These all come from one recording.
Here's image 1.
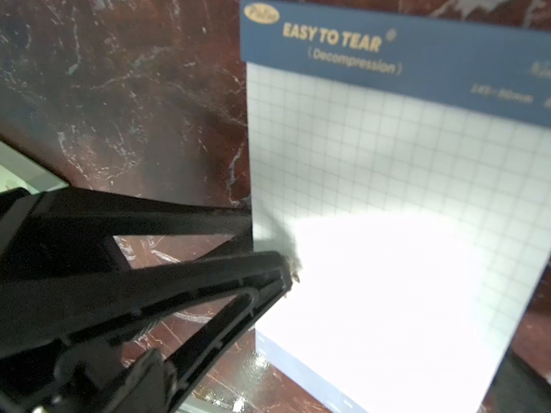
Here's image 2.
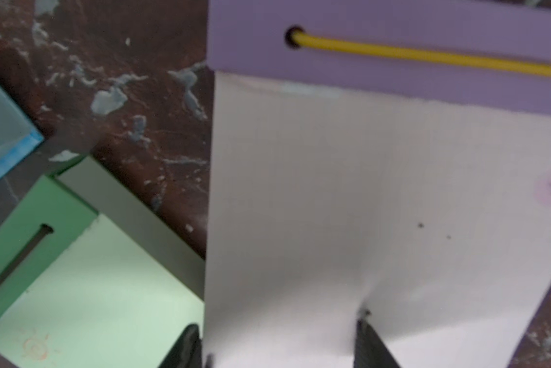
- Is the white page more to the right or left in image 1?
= right
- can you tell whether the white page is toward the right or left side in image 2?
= right
